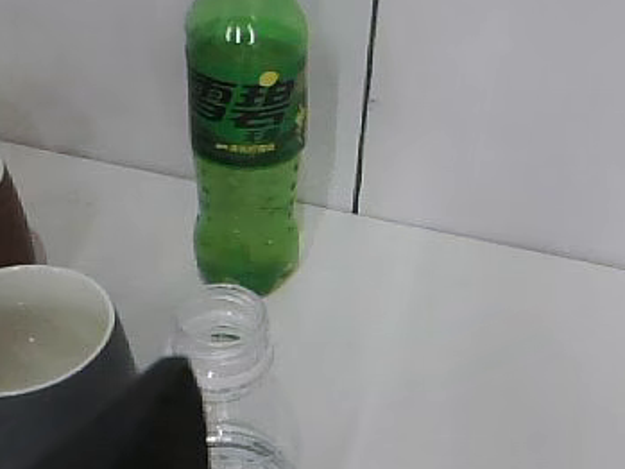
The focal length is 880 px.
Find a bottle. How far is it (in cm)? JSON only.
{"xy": [248, 36], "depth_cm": 43.7}
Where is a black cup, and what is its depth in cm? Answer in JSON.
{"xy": [20, 349], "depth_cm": 40.0}
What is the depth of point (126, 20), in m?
0.578
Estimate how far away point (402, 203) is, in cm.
61.9
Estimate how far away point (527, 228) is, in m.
0.612
